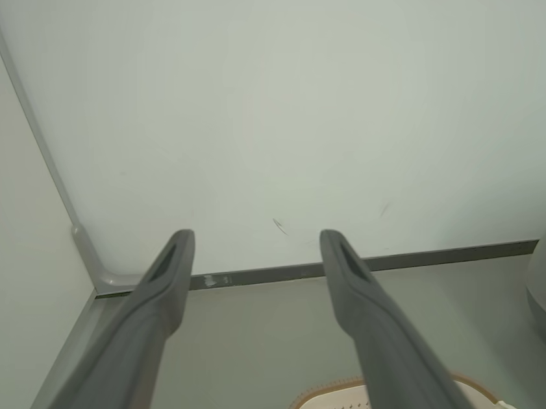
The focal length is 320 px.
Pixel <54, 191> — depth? The estimated depth of pixel <54, 191> from the camera is 27.7 inches.
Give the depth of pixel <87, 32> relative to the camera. The camera's distance to pixel <87, 32> comes out to 23.3 inches.
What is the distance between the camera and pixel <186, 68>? From where the picture was taken, pixel <186, 68> is about 24.9 inches away.
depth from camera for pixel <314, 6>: The camera sees pixel <314, 6> at a depth of 23.2 inches.
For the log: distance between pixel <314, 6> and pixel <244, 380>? The 3D distance between pixel <314, 6> and pixel <244, 380> comes to 29.7 inches.
